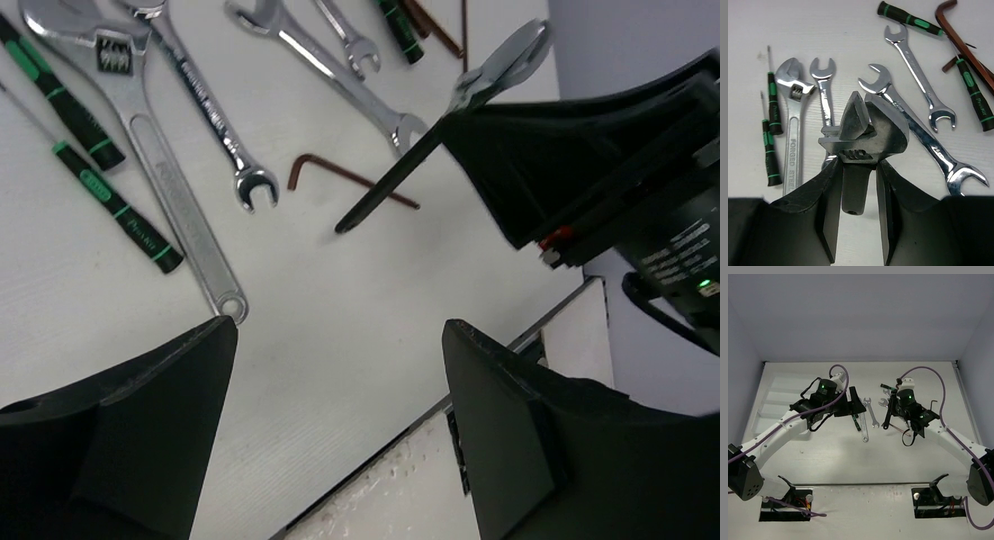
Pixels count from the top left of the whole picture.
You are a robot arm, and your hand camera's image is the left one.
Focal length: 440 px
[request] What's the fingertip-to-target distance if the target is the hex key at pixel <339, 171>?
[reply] 0.251 metres, roughly.
